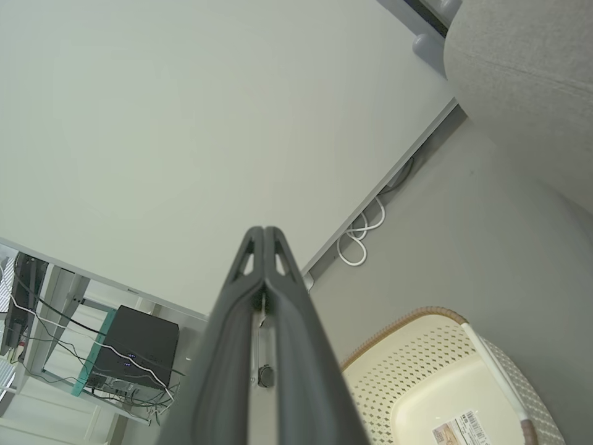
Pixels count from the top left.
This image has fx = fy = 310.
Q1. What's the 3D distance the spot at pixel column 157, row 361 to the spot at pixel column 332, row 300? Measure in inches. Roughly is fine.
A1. My estimate is 62 inches.

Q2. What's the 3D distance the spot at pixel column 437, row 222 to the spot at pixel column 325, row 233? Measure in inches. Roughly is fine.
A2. My estimate is 11 inches.

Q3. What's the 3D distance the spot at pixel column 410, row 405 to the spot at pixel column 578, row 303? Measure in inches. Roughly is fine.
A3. My estimate is 12 inches.

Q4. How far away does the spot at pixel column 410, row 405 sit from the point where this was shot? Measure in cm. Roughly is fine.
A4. Roughly 56 centimetres.

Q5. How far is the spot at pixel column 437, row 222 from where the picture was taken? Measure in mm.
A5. About 708 millimetres.

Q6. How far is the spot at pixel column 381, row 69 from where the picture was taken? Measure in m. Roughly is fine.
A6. 0.66 metres from the camera.

